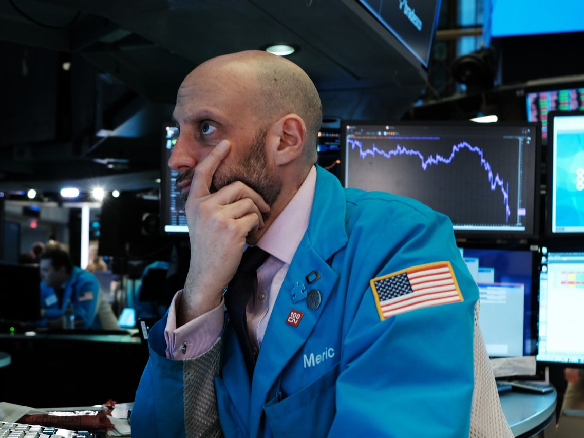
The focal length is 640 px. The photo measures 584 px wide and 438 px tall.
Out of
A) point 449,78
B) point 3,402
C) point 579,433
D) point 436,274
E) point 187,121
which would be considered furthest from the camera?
point 449,78

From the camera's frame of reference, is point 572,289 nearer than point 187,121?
No

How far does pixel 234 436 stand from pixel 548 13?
442 cm

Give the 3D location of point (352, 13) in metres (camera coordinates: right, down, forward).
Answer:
(0.21, -0.70, 2.19)

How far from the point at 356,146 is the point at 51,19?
1.77 metres

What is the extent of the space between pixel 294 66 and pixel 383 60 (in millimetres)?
1704

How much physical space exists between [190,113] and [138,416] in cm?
58

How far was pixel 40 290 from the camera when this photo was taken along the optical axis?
426cm

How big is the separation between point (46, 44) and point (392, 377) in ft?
9.35

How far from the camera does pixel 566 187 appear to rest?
1.98 m

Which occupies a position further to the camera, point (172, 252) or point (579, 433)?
point (172, 252)

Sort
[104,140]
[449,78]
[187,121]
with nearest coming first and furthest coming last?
[187,121]
[104,140]
[449,78]

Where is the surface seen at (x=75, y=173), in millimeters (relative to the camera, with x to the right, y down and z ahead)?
(-1685, -352, 5029)

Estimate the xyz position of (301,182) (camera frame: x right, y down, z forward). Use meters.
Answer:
(0.02, -0.07, 1.22)

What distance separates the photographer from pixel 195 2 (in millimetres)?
2130

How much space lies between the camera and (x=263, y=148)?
1149 millimetres

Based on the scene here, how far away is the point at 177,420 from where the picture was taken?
116cm

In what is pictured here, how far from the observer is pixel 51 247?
4522 millimetres

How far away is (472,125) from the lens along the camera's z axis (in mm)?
1987

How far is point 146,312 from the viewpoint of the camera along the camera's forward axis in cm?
410

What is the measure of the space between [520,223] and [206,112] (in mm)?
1231

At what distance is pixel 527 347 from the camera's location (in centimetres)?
196

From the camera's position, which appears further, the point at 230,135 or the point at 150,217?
the point at 150,217
